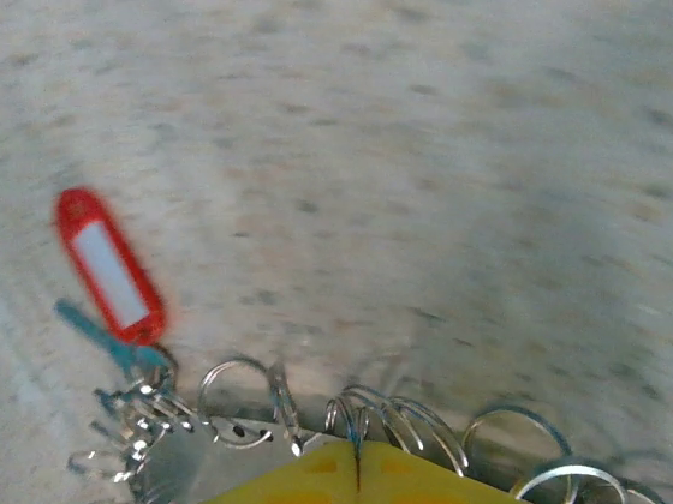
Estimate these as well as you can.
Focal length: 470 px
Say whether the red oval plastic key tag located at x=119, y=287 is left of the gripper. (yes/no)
Yes.
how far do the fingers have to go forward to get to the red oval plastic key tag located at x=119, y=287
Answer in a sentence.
The red oval plastic key tag located at x=119, y=287 lies ahead of the gripper tips, along the gripper axis, by 5.5 centimetres.
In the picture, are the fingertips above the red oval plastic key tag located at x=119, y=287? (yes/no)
No.
